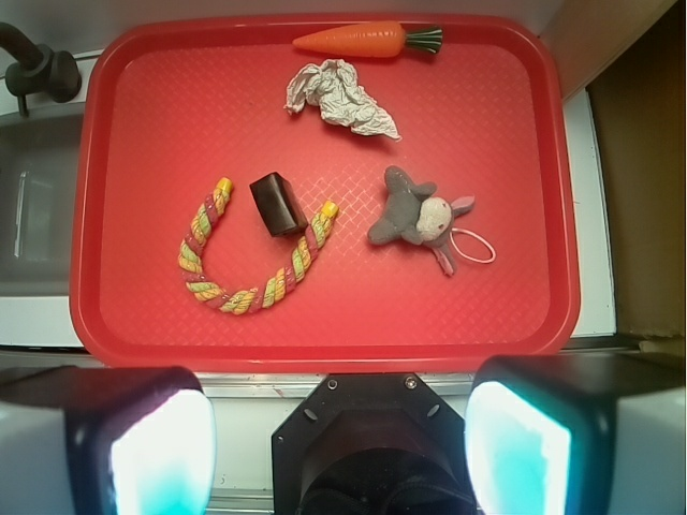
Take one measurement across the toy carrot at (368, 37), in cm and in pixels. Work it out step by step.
Actual span ≈ 3.0 cm
Opposite edges: (368, 23), (368, 58)
Apparent span = 58 - 23 = 35 px
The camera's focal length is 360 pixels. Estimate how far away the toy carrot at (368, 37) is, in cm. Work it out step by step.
Depth = focal length · actual span / apparent span = 360 · 3.0 / 35 = 30.9 cm
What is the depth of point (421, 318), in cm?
29.2
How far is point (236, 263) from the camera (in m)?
0.300
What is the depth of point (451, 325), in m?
0.292
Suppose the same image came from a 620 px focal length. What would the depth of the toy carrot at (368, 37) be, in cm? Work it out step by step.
Depth = focal length · actual span / apparent span = 620 · 3.0 / 35 = 53.1 cm
